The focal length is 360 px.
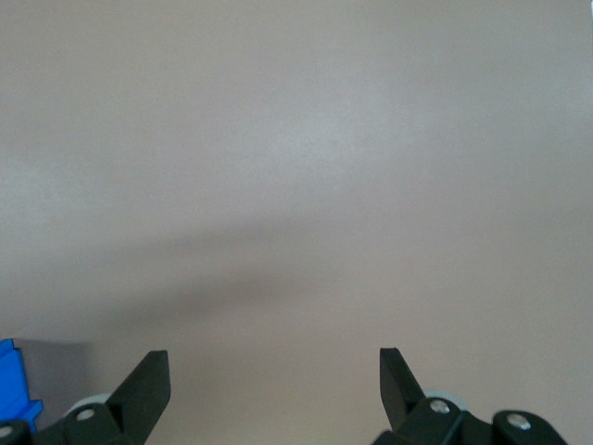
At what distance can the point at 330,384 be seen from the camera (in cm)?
65.7

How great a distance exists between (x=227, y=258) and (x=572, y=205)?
62.7 centimetres

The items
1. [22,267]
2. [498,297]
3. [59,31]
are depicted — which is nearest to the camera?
[59,31]

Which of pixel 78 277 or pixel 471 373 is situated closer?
pixel 78 277

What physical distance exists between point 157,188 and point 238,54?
10.12 inches

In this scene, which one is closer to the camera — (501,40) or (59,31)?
(59,31)

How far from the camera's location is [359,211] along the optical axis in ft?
2.04

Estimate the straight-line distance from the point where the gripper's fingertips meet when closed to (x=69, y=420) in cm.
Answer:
8.4

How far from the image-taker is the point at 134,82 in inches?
22.52

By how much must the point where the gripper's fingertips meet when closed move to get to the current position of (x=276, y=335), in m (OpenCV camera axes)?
(-0.029, 0.138, 0.475)

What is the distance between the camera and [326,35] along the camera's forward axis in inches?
22.95

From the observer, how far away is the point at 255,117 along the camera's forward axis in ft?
1.94

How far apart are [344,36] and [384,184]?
0.25 m

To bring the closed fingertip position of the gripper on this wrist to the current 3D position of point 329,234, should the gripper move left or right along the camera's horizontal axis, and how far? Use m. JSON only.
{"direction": "right", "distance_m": 0.064}

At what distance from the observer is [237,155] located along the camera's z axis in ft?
1.96

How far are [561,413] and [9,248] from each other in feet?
3.45

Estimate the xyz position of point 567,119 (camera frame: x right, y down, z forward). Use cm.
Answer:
(47.4, -18.5, 62.6)

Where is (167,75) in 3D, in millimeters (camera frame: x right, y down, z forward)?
(-212, -239, 574)

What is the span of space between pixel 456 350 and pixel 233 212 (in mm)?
483

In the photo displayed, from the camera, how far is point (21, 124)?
1.865 feet

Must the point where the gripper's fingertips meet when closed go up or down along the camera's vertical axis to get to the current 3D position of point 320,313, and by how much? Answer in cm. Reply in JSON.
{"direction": "down", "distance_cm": 10.0}

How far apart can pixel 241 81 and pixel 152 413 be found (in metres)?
0.54

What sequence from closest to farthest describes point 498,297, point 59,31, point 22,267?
point 59,31 < point 22,267 < point 498,297

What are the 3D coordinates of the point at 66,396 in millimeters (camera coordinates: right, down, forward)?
(-410, 304, 626)

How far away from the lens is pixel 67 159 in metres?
0.58

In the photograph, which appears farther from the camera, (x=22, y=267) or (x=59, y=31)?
(x=22, y=267)

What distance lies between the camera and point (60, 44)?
21.97 inches
